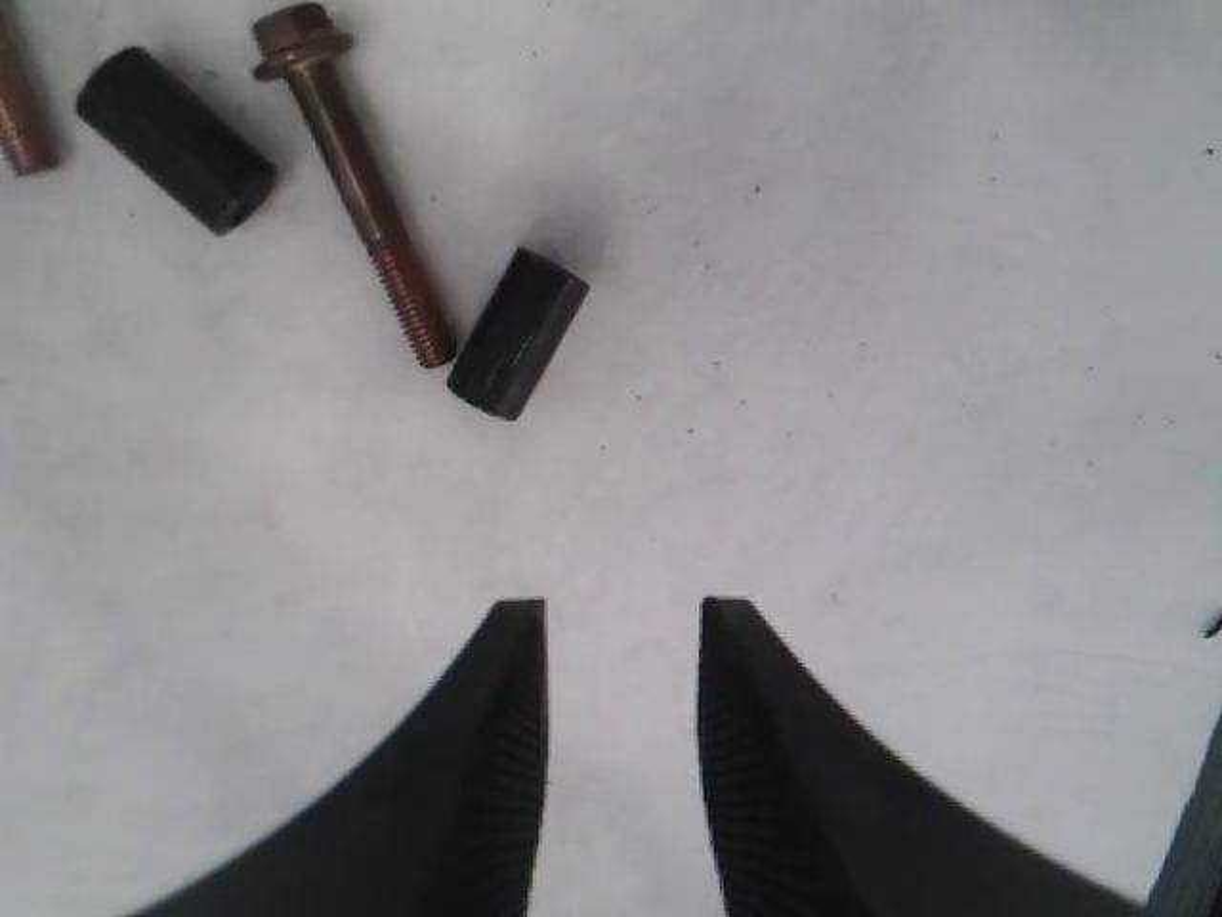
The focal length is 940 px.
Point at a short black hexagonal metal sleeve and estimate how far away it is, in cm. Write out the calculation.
Location: (520, 337)
Endpoints: (476, 408), (556, 264)
Span in the image = √((556 − 476)² + (408 − 264)²) = 165 px
Real span ≈ 3.5 cm
Depth = focal length × real span / span in the image = 940 × 3.5 / 165 = 19.9 cm
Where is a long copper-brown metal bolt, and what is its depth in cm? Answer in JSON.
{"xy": [352, 180], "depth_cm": 19.0}
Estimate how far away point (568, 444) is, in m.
0.22
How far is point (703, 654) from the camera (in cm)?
10.8
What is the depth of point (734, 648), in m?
0.10
